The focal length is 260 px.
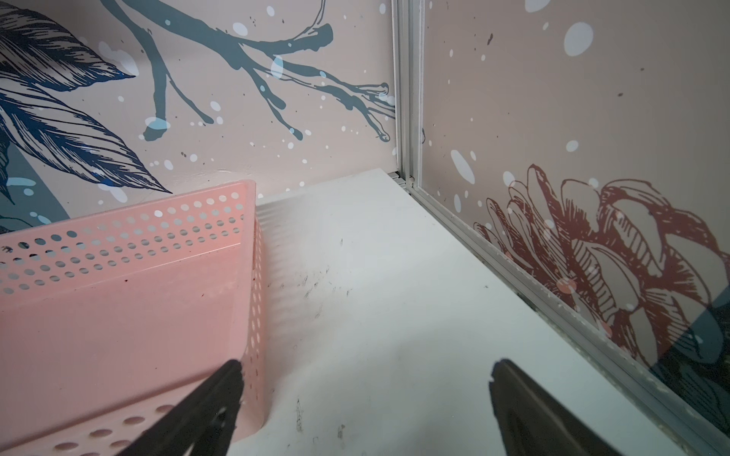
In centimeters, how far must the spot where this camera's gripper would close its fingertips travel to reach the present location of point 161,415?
13.6

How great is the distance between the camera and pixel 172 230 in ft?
1.05

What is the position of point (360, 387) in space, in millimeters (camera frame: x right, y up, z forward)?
(-4, -119, 202)

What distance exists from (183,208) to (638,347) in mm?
494

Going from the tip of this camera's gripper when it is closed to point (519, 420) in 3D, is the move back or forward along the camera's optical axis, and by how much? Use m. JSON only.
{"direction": "back", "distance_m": 0.020}

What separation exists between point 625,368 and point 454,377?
0.17m

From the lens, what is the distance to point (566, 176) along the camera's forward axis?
0.26 metres

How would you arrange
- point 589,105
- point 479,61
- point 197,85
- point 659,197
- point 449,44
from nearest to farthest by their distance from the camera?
point 659,197
point 589,105
point 479,61
point 449,44
point 197,85

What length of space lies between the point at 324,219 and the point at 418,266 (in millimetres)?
166

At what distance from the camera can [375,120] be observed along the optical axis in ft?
1.72

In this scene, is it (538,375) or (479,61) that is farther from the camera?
(479,61)

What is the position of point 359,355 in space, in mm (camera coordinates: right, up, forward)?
(-5, -105, 223)

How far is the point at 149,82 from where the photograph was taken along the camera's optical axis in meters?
0.38

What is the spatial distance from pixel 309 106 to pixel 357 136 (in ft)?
0.35

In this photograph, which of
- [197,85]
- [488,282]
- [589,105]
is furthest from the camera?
[197,85]

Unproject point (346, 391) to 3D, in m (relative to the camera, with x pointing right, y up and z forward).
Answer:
(-0.015, -0.121, 0.201)

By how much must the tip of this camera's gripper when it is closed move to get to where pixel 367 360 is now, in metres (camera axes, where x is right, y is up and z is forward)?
(0.001, -0.056, 0.124)

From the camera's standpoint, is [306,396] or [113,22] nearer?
[306,396]

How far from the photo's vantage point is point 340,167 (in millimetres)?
532

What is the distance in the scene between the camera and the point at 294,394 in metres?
0.20

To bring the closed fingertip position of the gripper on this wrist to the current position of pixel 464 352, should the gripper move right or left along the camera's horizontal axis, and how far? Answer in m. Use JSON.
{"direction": "right", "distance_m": 0.084}

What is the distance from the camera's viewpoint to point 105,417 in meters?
0.14

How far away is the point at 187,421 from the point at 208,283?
268 mm

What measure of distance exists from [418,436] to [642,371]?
0.22 metres

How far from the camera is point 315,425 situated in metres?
0.18

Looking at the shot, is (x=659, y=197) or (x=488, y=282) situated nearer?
(x=659, y=197)

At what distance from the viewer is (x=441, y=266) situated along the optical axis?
302 mm
